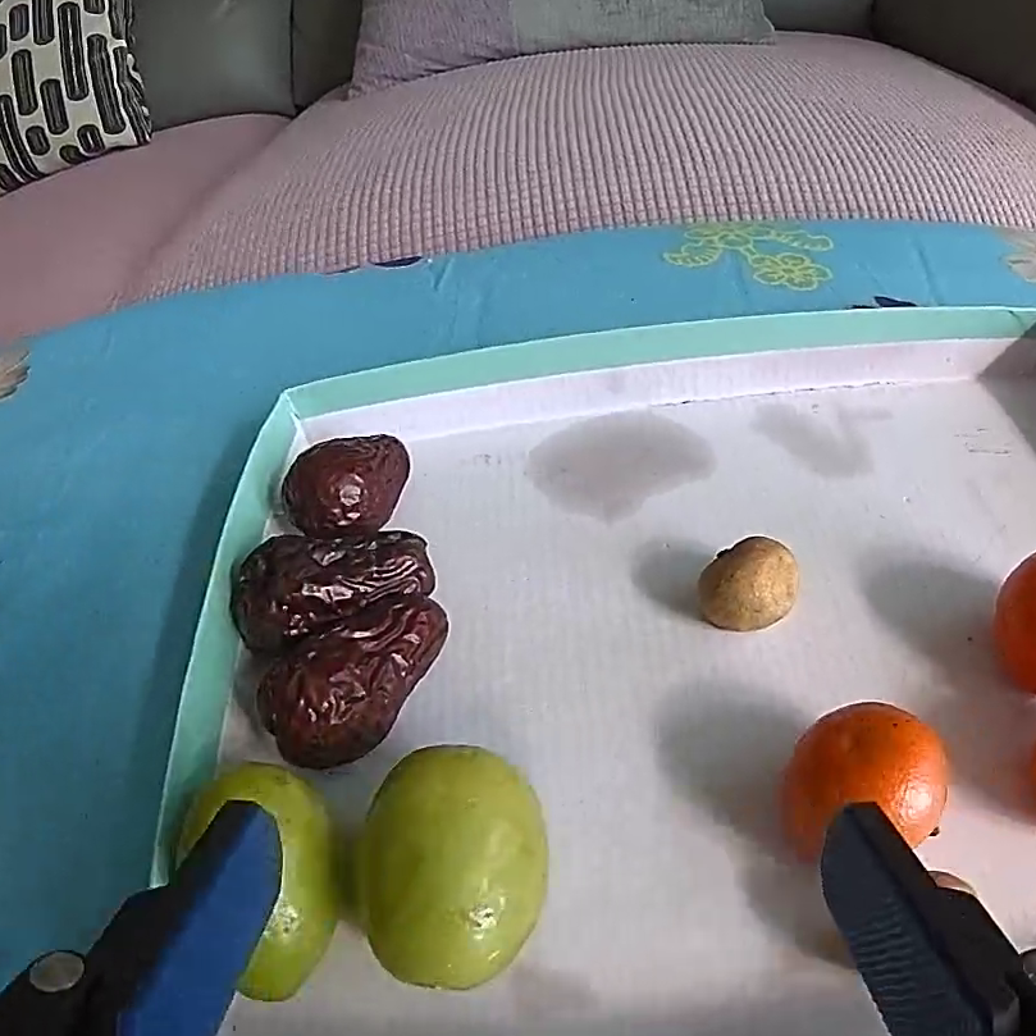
Which is farther out, the small brown round fruit at pixel (752, 583) or the pink cover at pixel (794, 127)?
=> the pink cover
Which is farther out, the tray or the date at pixel (332, 699)?
=> the date
open gripper how much for the small brown round fruit at pixel (752, 583) (m)?
=> 0.026 metres
How wide is the date at pixel (332, 699), so I know how far to open the claw (m)?
=> 0.028 metres
